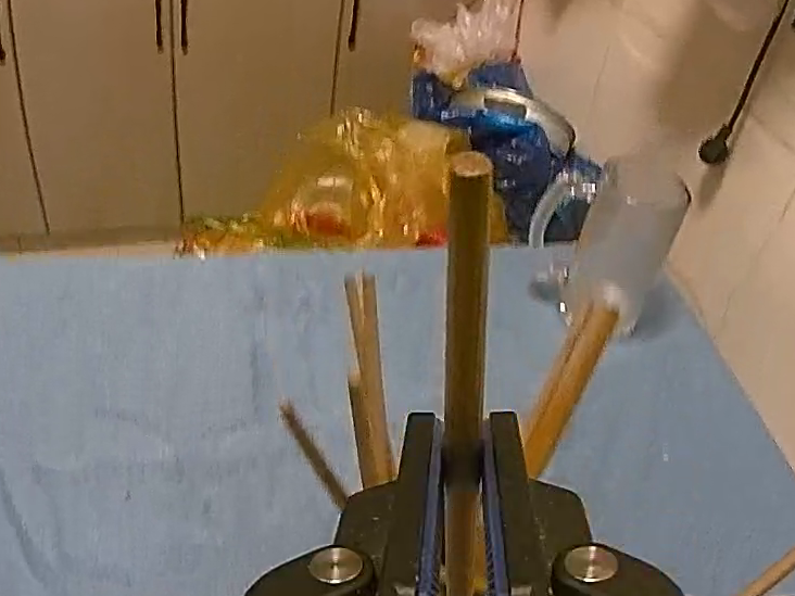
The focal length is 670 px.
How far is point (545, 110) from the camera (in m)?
1.020
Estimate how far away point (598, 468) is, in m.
0.485
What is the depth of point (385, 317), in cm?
56.7
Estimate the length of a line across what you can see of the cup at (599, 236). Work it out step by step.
True span ≈ 15.7 cm
Opposite edges: (565, 312), (637, 153)
Apparent span = sqrt((637 - 565)^2 + (312 - 153)^2) = 175 px
